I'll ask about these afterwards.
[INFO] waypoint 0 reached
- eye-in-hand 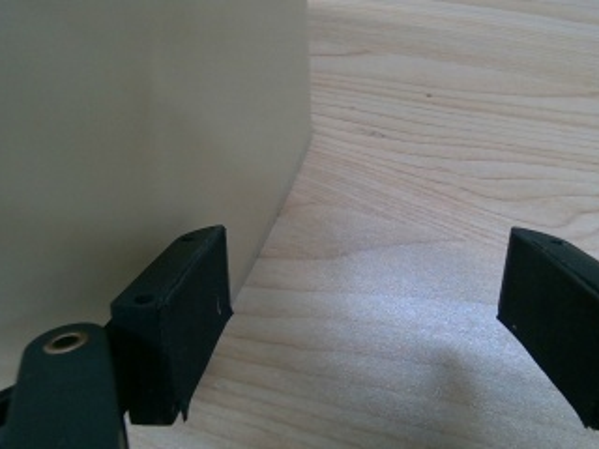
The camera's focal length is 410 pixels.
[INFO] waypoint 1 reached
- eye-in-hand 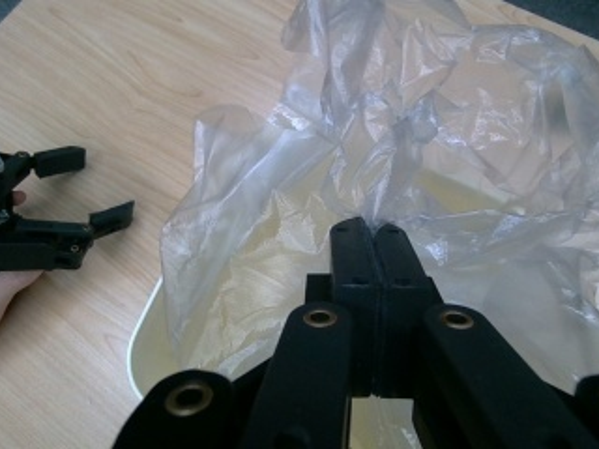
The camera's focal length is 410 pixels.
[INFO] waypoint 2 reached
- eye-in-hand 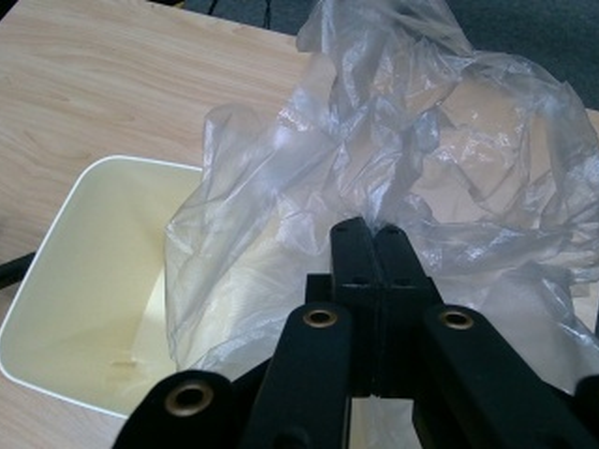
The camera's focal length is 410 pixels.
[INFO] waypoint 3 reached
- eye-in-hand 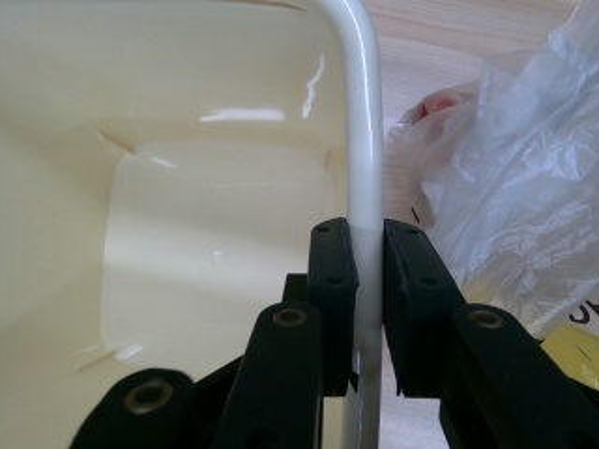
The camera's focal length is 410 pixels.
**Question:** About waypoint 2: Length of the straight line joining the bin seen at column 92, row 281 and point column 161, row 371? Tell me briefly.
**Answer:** About 10.7 centimetres, straight-line.

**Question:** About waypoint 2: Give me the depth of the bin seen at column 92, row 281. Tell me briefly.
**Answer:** The bin seen at column 92, row 281 sits about 32.9 centimetres away.

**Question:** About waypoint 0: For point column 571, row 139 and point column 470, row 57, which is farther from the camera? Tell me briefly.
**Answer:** Probably point column 470, row 57.

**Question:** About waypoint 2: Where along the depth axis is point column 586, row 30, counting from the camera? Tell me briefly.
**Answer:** The camera is 122.2 centimetres from point column 586, row 30.

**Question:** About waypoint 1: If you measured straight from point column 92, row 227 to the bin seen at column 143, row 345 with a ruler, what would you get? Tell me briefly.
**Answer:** I get 10.2 centimetres.

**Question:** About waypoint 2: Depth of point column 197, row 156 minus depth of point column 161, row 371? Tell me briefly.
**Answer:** The gap is 8.6 centimetres.

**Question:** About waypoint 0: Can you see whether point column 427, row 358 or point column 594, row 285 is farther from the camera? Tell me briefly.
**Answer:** Point column 427, row 358 lies farther out.

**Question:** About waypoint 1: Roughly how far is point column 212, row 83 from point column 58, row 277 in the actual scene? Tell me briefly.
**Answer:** The distance is about 22.4 centimetres.

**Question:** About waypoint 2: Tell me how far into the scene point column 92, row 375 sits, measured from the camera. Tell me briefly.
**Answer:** Depth: 33.0 centimetres.

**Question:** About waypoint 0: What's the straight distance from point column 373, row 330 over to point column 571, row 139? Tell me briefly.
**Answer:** That's roughly 11.6 centimetres.

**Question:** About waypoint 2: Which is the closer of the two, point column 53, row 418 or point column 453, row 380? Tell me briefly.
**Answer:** Closer: point column 453, row 380

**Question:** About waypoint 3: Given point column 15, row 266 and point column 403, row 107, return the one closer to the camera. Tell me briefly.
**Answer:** It's point column 15, row 266.

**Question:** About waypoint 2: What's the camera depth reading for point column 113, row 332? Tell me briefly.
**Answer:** It's 36.1 centimetres away.

